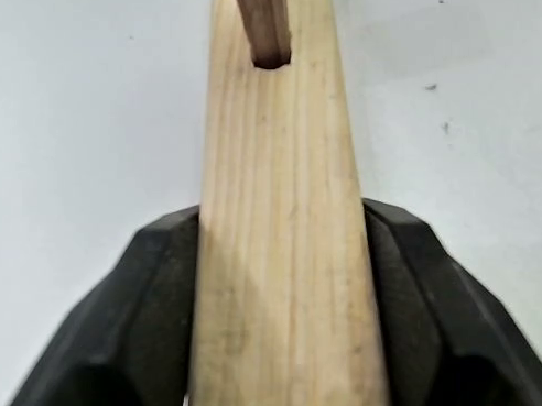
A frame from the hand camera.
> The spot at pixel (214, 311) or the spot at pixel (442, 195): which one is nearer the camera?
spot at pixel (214, 311)
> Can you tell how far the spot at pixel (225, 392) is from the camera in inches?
2.7
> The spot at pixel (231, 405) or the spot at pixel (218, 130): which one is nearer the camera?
spot at pixel (231, 405)
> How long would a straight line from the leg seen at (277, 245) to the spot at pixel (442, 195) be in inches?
2.2
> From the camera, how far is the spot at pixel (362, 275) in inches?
2.9
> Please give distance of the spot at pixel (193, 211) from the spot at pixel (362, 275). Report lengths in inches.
1.7
